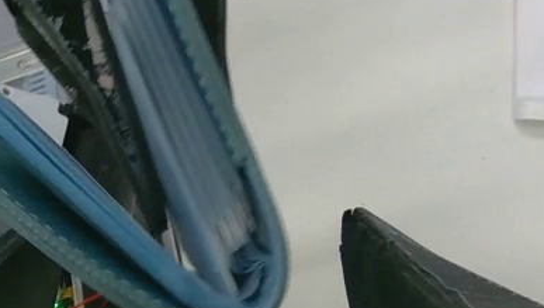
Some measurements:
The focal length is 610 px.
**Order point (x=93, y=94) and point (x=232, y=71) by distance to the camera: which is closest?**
point (x=93, y=94)

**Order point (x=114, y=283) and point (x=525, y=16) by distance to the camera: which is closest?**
point (x=114, y=283)

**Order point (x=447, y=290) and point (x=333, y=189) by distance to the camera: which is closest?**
point (x=447, y=290)

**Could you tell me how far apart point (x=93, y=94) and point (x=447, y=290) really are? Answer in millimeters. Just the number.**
84

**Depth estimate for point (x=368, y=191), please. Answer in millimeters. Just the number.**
499

